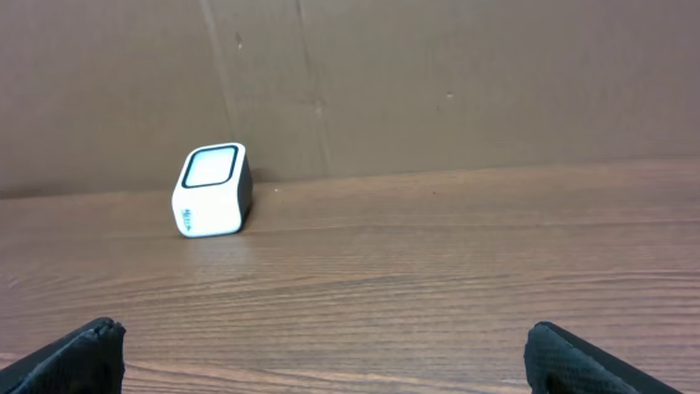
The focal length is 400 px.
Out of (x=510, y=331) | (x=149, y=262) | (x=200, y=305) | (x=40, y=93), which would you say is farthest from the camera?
(x=40, y=93)

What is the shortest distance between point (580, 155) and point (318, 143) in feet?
1.251

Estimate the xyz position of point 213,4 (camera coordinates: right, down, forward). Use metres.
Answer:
(-0.196, -0.276, 0.565)

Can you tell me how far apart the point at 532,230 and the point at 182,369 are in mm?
378

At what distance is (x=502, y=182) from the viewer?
1.846ft

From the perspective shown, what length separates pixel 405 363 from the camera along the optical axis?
12.35 inches

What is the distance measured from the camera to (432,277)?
401 millimetres

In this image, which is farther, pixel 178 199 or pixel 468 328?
pixel 178 199

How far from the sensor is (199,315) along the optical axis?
39.5 cm

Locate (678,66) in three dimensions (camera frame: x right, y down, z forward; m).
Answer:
(0.408, -0.162, 0.513)

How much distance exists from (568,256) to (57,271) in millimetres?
604

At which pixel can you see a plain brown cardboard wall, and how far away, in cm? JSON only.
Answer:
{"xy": [437, 59], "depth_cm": 55.2}

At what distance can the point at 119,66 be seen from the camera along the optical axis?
63.5cm

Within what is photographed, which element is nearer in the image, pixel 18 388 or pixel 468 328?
pixel 18 388

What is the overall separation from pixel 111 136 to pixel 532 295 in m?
0.708

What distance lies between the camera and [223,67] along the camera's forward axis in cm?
60.7

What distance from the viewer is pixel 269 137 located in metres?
0.650

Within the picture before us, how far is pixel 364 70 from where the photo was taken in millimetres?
575
